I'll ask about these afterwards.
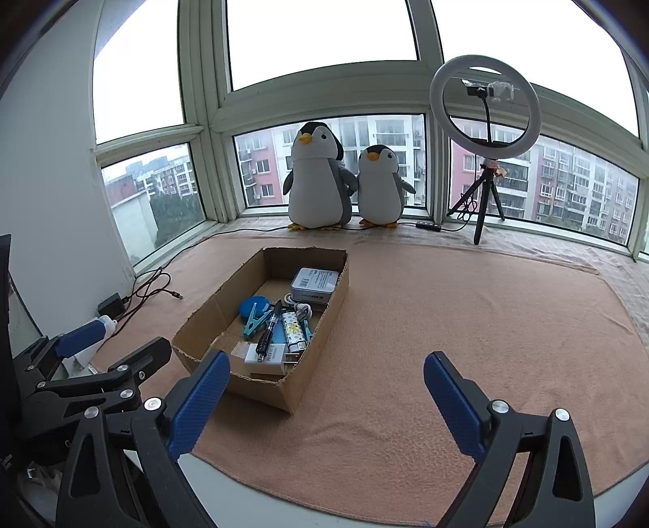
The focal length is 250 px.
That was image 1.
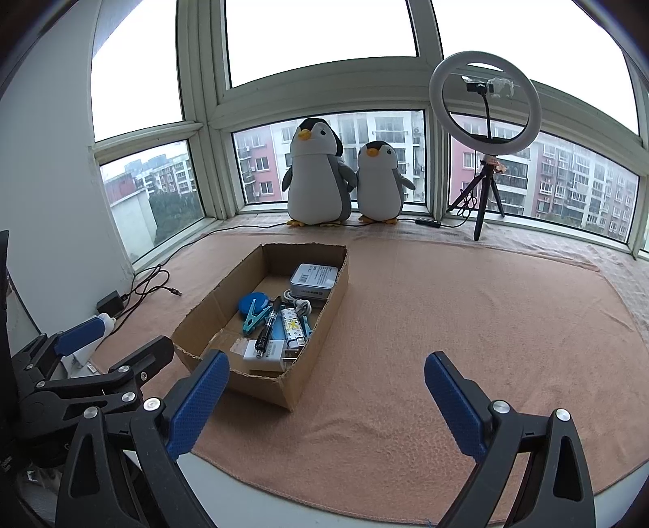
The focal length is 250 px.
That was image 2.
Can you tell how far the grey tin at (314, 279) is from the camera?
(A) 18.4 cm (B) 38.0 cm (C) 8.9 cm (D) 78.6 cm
(B) 38.0 cm
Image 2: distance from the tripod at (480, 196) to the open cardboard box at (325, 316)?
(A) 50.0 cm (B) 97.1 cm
(A) 50.0 cm
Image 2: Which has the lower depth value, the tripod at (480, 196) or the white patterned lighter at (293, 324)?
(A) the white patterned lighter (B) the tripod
(A) the white patterned lighter
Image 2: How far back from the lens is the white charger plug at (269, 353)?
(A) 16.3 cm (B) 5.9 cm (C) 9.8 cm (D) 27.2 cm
(D) 27.2 cm
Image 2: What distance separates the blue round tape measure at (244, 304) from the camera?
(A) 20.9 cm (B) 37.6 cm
(B) 37.6 cm
